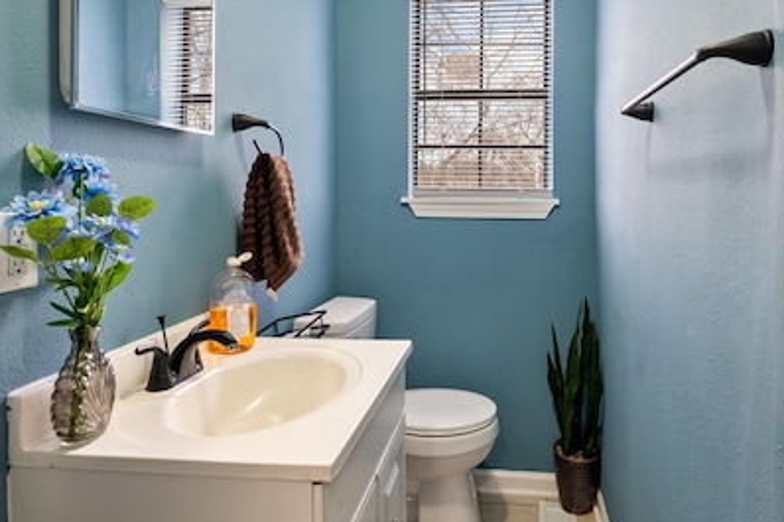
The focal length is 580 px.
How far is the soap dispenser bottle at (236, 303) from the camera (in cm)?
142.7
